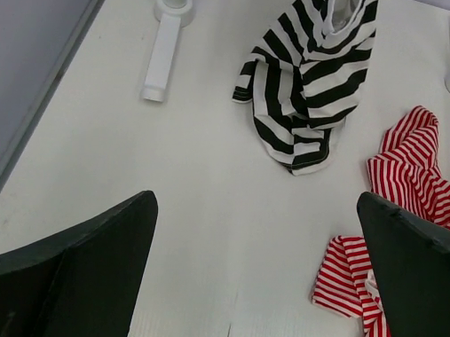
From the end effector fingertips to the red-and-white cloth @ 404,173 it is 14 in.
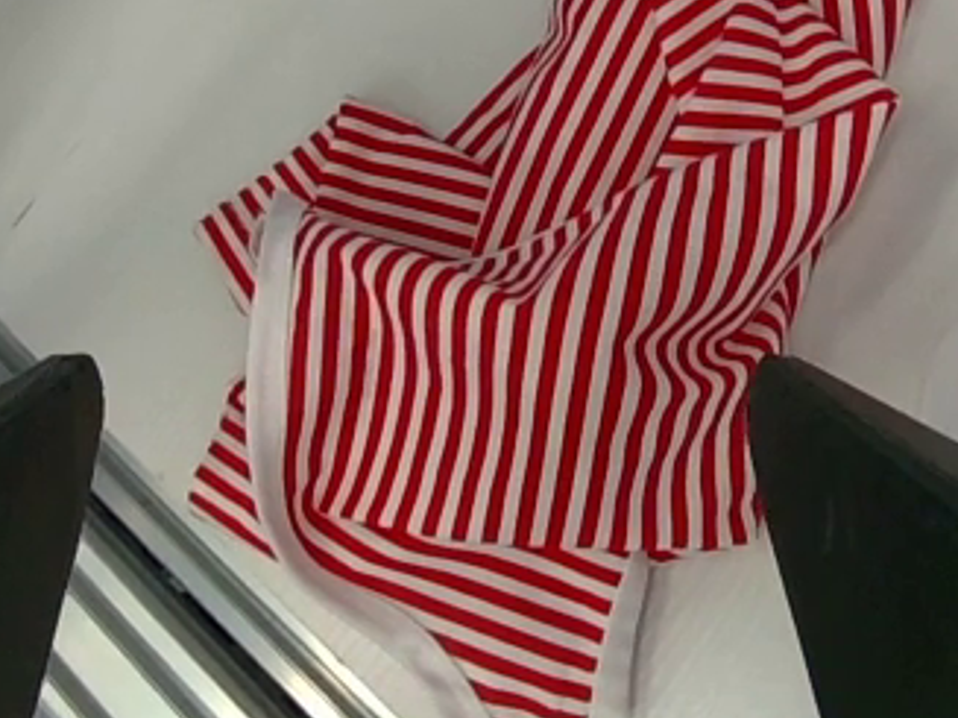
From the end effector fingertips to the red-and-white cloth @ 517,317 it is 7 in.
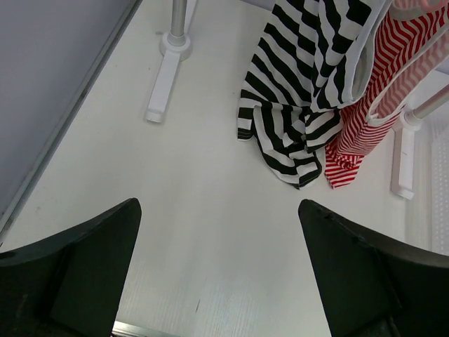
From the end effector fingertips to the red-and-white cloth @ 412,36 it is 12 in.
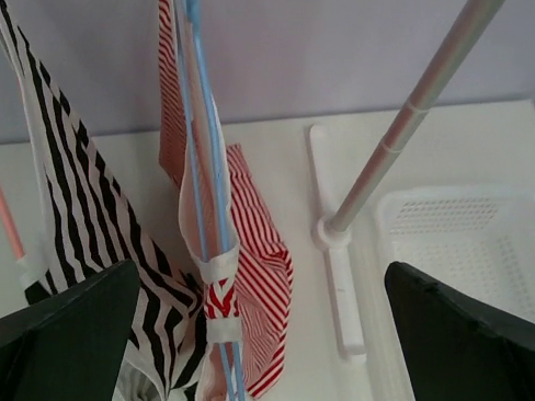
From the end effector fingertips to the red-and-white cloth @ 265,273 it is 17 in.
